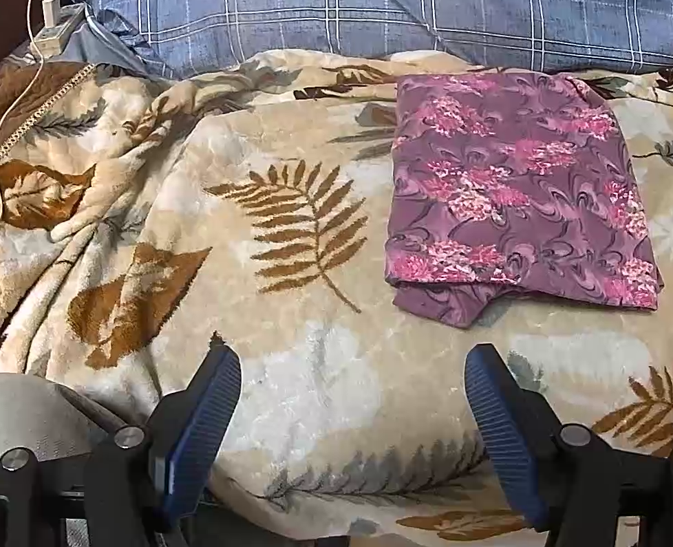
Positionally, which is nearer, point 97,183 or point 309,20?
point 97,183

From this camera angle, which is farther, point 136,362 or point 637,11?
point 637,11

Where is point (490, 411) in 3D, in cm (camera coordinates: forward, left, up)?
(9.9, -3.9, -3.6)

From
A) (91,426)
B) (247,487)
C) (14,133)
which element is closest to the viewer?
(91,426)

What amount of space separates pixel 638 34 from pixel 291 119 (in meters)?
0.536

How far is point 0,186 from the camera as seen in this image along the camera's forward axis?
36.3 cm

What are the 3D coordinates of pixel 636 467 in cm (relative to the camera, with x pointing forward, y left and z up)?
(6.7, -6.3, -4.3)

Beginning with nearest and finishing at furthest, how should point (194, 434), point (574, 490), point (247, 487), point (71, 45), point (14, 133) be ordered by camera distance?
point (574, 490) < point (194, 434) < point (247, 487) < point (14, 133) < point (71, 45)

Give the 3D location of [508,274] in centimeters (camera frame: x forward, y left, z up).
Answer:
(28.0, -12.0, -0.2)

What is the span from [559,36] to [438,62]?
19.2 cm

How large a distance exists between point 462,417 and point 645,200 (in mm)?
307

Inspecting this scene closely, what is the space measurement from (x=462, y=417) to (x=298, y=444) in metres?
0.109

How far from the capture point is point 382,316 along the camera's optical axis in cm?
30.2

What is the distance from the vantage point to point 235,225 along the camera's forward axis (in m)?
0.370

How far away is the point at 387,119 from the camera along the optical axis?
454 mm

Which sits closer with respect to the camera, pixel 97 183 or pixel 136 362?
pixel 136 362

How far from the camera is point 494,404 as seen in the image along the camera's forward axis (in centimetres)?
9.8

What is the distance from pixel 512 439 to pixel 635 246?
301 mm

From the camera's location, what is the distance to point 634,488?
6.2cm

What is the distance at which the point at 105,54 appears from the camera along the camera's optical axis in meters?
0.553

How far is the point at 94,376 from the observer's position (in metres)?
0.280

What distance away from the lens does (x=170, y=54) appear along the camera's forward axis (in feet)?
1.940

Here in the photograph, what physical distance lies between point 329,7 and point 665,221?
52.3cm
